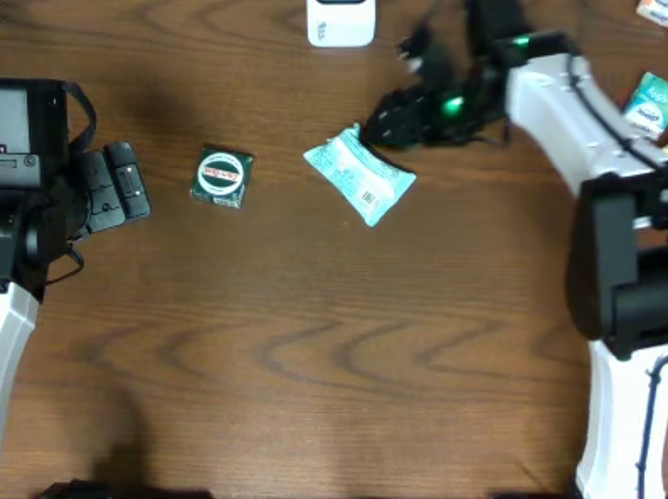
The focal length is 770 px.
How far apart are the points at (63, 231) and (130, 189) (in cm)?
14.8
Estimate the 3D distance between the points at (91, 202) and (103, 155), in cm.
4.0
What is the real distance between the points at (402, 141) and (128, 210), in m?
0.326
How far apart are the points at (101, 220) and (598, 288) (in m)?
0.391
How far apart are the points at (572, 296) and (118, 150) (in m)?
0.391
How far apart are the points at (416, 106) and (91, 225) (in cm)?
37.3
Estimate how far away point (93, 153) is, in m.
0.626
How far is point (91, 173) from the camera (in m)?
0.628
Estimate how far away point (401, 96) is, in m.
0.844
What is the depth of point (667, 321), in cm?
55.9
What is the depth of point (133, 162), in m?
0.655
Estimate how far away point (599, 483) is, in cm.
66.8
